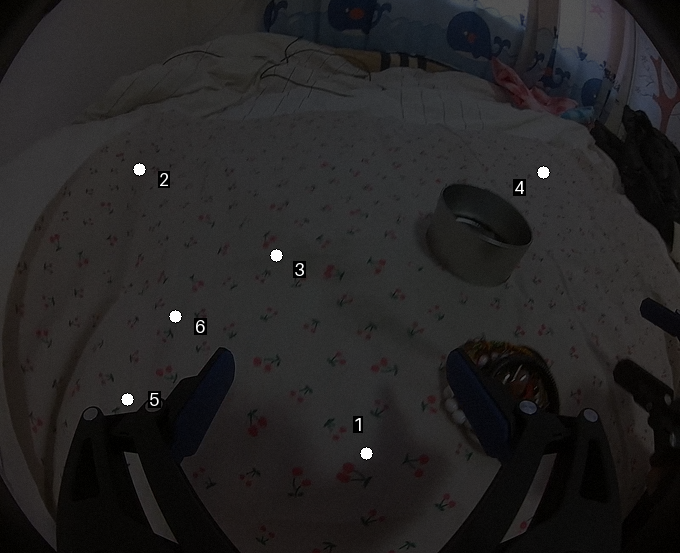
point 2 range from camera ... 25.0 cm
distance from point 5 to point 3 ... 16.8 cm
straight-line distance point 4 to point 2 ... 67.8 cm
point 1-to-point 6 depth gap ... 5.3 cm
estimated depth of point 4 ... 36.5 cm
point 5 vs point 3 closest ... point 5
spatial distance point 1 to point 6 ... 16.7 cm
